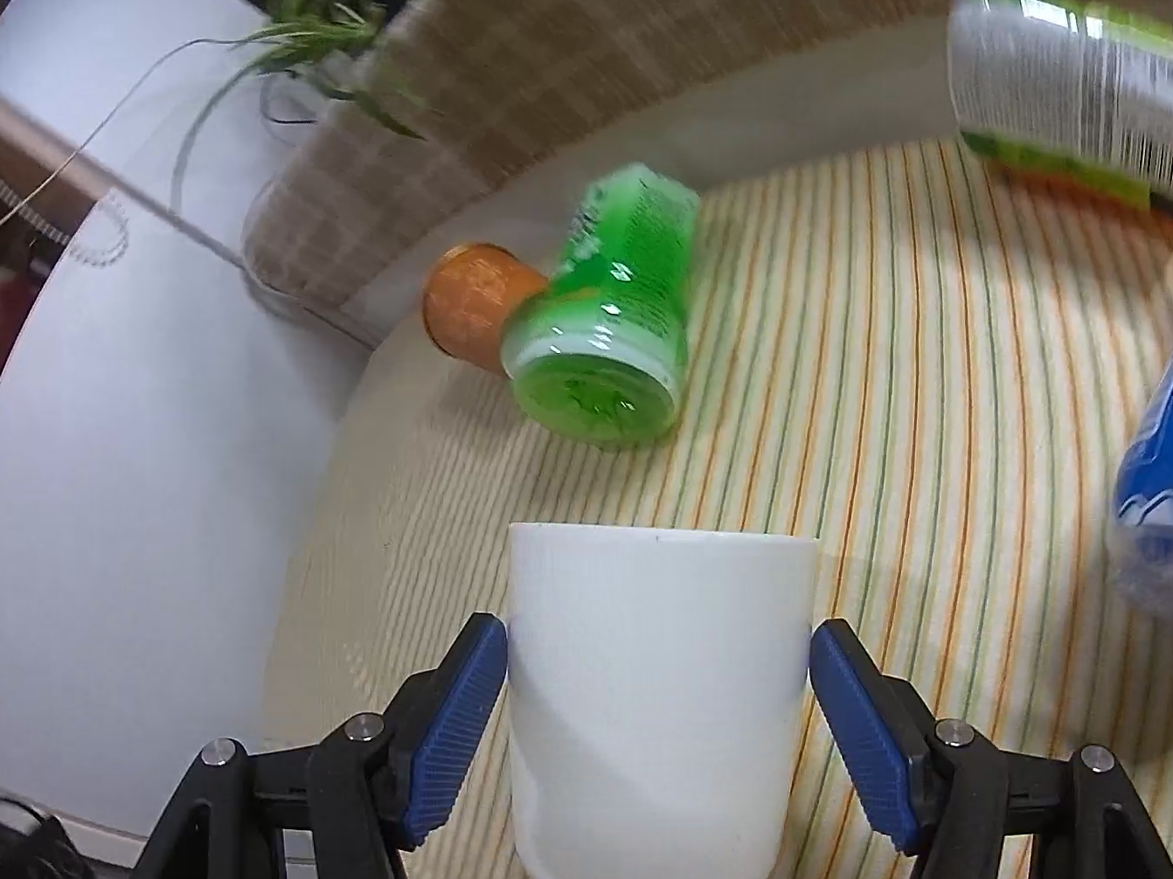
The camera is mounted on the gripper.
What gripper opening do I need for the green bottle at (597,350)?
Roughly 60 mm.
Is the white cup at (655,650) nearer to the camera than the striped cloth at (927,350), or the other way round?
The white cup.
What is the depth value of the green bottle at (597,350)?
Roughly 174 mm.
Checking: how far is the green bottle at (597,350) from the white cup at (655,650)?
Roughly 111 mm.
